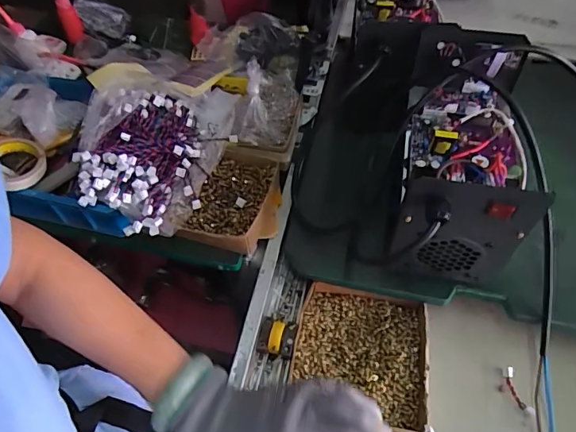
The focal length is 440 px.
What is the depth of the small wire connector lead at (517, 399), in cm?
64.6
